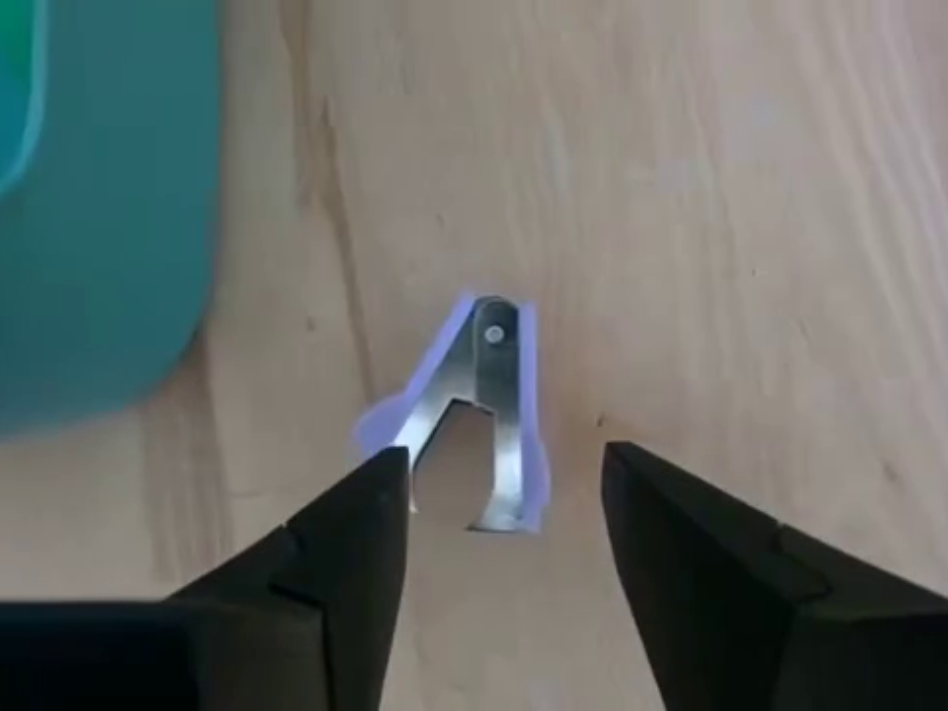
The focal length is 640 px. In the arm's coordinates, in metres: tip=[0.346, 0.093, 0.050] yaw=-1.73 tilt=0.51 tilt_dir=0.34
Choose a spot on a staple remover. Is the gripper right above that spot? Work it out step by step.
Staple remover: pixel (494, 372)
Going straight down, the gripper lands at: (534, 455)
Offset right in the picture ≈ -0.009 m
Offset up in the picture ≈ 0.020 m
Picture right, in the arm's axes = (cos(yaw), sin(yaw)) = (cos(-1.73), sin(-1.73)) = (-0.159, -0.987)
Picture up, in the arm's axes = (-sin(yaw), cos(yaw)) = (0.987, -0.159)
Move = offset right × picture right + offset up × picture up = -0.009 × (-0.159, -0.987) + 0.020 × (0.987, -0.159) = (0.021, 0.006) m
New position = tip + move = (0.346, 0.093) + (0.021, 0.006) = (0.367, 0.099) m
Distance to move = √(0.021² + 0.006²) = 0.022 m
Lined up (within 0.02 m)? 0.022 ≥ 0.02, so no
